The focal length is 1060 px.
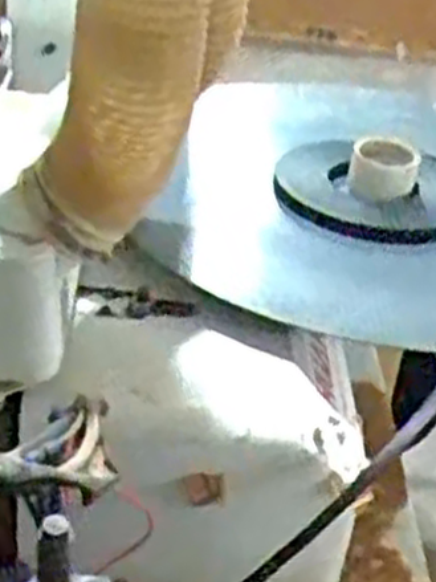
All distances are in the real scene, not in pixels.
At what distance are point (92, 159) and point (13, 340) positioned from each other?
0.195m

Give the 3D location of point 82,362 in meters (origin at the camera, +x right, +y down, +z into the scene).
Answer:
(-0.137, 0.073, 1.074)

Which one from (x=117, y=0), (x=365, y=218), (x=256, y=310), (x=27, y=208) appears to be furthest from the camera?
(x=365, y=218)

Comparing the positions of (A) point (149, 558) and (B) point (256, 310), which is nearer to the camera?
(A) point (149, 558)

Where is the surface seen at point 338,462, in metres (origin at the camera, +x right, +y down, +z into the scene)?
(0.119, 0.169, 1.040)

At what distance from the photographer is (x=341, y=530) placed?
108.0 centimetres

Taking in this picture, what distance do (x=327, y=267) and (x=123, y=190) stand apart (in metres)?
0.370

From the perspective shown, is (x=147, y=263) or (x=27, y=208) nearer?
(x=27, y=208)

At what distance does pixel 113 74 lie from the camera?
2.675ft

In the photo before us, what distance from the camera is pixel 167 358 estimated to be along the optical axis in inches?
42.83

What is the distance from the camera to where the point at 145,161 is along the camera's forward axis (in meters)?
0.884

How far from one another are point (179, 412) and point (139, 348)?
0.100m

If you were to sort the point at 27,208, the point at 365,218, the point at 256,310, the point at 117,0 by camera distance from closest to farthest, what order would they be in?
1. the point at 117,0
2. the point at 27,208
3. the point at 256,310
4. the point at 365,218

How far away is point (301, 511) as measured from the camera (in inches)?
40.69

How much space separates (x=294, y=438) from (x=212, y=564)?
14.6 cm

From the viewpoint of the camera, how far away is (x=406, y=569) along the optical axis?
47.42 inches

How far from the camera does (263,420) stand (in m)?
1.034

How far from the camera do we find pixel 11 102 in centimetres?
126.7

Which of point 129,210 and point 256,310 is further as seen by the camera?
point 256,310

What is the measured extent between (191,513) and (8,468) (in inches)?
12.11

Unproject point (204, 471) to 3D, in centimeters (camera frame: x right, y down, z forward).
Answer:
(-1.3, 17.3, 100.9)

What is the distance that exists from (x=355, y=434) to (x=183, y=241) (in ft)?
0.955

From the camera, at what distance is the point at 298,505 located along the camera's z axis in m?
1.027
